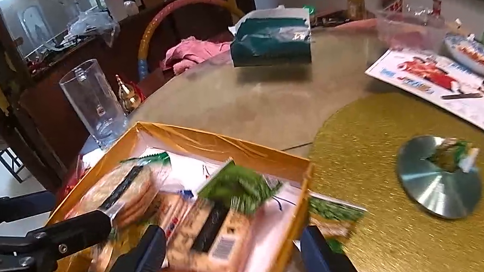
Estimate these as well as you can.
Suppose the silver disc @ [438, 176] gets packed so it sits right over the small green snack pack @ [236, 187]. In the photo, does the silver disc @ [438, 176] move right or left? Left.
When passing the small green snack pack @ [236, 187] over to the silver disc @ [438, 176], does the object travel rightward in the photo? Yes.
